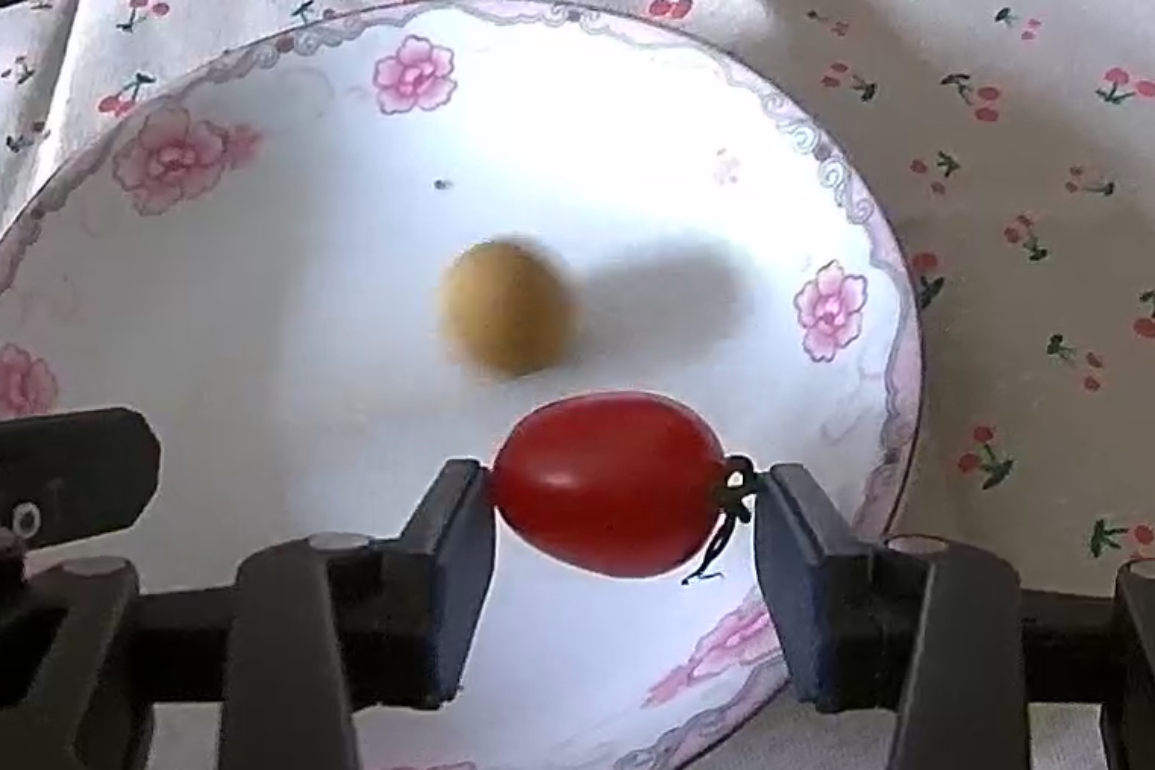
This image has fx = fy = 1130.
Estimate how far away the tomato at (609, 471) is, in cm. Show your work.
True size ~ 2.3 cm
Opposite edges: (595, 574), (622, 390)
Size in pixels = sqrt((622 - 595)**2 + (574 - 390)**2) = 186 px
Distance from the camera = focal length * true size / size in pixels = 1130 * 2.3 / 186 = 14.0 cm
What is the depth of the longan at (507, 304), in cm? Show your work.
True size ~ 2.6 cm
Opposite edges: (507, 240), (507, 379)
Size in pixels = 379 - 240 = 139 px
Distance from the camera = focal length * true size / size in pixels = 1130 * 2.6 / 139 = 21.1 cm
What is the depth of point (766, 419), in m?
0.198
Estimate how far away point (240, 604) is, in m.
0.083
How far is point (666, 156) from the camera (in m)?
0.235
